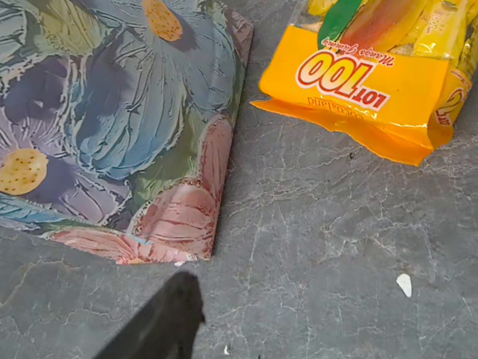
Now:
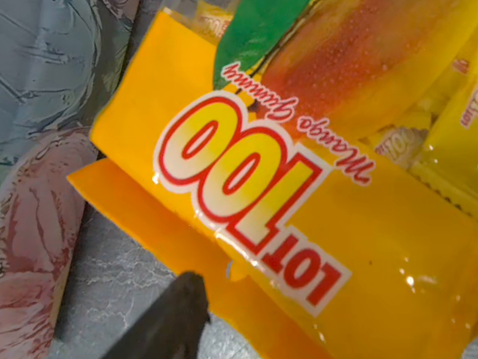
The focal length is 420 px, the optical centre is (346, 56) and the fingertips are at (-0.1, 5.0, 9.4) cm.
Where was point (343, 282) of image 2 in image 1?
[387, 99]
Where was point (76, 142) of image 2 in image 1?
[226, 124]
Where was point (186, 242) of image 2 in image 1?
[314, 114]
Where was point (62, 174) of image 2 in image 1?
[221, 140]
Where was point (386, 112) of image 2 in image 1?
[396, 39]
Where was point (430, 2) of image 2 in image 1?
out of view
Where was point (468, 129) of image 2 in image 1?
[429, 34]
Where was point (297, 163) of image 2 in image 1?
[361, 66]
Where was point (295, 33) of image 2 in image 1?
[353, 21]
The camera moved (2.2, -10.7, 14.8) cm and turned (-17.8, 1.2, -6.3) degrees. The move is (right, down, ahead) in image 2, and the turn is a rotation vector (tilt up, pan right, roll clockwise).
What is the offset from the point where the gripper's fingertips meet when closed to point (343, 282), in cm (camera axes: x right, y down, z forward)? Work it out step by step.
Same point in image 1: (387, 99)
Lens distortion: small
Without the rotation = (387, 99) rotated by (17.8, -1.2, 6.3) degrees = (381, -29)
Parallax in y = -29 - 282 = -311 px
Pixels from centre = -29 - 56 = -85 px
Depth = (focal length × move down - pixels from centre × move ahead) / parallax = (420 × (-10.7) - (-85) × 14.8) / (-311) = (-4494 - (-1258)) / (-311) = -3236 / (-311) = 10.4 cm
Right of the camera ≈ -0.1 cm
Down from the camera ≈ 5.2 cm
Offset = (right, down, depth) - fingertips = (-0.1, 5.2, 10.4) - (-0.1, 5.0, 9.4) = (0.0, 0.2, 1.0) cm
Between the fingers? maybe
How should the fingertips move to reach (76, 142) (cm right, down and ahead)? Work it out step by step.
Same point in image 1: (226, 124)
Lens distortion: small
Without the rotation = (226, 124) rotated by (17.8, -1.2, 6.3) degrees = (216, -22)
Parallax in y = -22 - 142 = -164 px
Pixels from centre = -22 - 56 = -78 px
Depth = (focal length × move down - pixels from centre × move ahead) / parallax = (420 × (-10.7) - (-78) × 14.8) / (-164) = (-4494 - (-1154.4)) / (-164) = -3339.6 / (-164) = 20.4 cm
Right of the camera ≈ -13.2 cm
Down from the camera ≈ 3.9 cm
Offset = (right, down, depth) - fingertips = (-13.2, 3.9, 20.4) - (-0.1, 5.0, 9.4) = (-13.1, -1.1, 11.0) cm
Between the fingers? no
